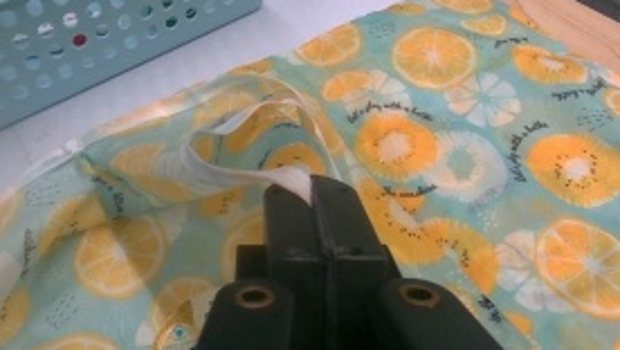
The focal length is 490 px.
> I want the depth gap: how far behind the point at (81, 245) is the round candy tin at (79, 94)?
I don't see a round candy tin.
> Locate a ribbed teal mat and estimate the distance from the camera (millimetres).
I don't see the ribbed teal mat anywhere in the frame.
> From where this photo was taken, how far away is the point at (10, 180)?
around 269 mm
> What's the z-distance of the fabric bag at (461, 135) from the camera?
around 286 mm
